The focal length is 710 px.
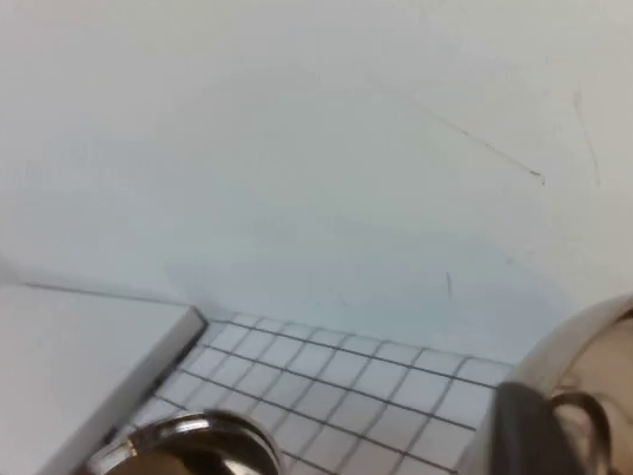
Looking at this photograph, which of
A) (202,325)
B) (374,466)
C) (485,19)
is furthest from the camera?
(202,325)

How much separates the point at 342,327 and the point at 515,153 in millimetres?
346

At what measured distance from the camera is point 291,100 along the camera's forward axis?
53.3cm

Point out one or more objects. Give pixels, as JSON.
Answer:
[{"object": "lid", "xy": [625, 348]}]

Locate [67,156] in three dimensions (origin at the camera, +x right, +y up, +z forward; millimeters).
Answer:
(-287, 94, 824)

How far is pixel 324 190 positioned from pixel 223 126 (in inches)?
4.16

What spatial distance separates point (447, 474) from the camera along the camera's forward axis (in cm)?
54.7

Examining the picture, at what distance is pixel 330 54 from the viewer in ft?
1.559

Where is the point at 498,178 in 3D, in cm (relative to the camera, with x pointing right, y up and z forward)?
(11.9, 3.9, 46.4)

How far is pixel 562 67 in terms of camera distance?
381mm

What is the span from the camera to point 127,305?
3.446 feet

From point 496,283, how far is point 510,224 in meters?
0.071

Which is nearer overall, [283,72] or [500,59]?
[500,59]

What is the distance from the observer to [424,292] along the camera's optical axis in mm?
607

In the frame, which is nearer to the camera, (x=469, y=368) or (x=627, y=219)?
(x=627, y=219)

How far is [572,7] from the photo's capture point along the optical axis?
35.5 cm

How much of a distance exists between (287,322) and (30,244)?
0.528 m

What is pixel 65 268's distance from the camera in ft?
3.631
